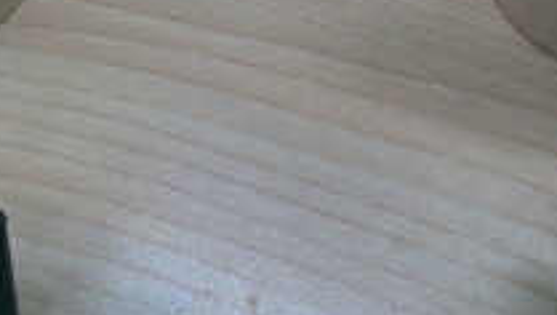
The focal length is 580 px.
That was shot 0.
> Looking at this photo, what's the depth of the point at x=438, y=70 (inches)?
4.9 in
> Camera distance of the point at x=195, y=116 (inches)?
4.6 in
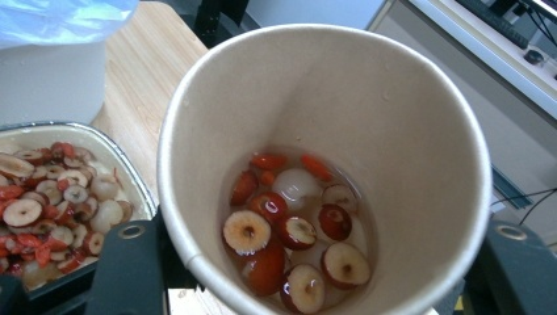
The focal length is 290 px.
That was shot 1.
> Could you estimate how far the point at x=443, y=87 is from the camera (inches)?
3.3 in
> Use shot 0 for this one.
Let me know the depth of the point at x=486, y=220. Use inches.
4.3 in
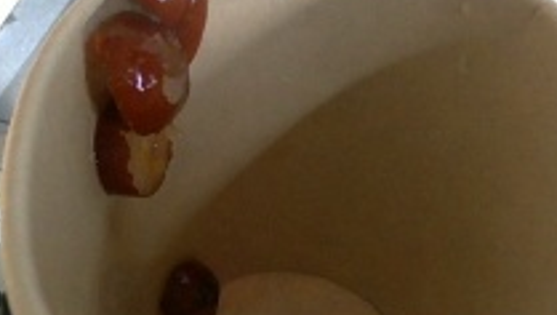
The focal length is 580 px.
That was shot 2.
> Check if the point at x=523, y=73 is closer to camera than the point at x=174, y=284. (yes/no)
Yes
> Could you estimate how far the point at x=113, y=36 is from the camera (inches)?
3.4 in
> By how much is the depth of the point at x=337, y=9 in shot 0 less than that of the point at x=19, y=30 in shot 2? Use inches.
55.1 in
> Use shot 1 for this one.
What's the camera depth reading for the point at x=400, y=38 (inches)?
50.0 in
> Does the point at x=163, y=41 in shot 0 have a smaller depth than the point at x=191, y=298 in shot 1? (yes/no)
Yes
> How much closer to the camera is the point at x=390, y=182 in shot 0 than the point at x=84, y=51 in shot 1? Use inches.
6.6 in
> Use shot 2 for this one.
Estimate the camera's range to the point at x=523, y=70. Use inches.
3.8 in
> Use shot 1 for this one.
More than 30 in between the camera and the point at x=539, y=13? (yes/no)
Yes
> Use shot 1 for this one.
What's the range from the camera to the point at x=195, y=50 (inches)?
21.3 in
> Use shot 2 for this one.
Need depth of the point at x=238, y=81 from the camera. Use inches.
4.8 in
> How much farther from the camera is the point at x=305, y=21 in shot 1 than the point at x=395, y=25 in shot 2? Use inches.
56.8 in
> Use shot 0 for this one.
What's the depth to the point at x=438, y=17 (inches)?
5.2 in
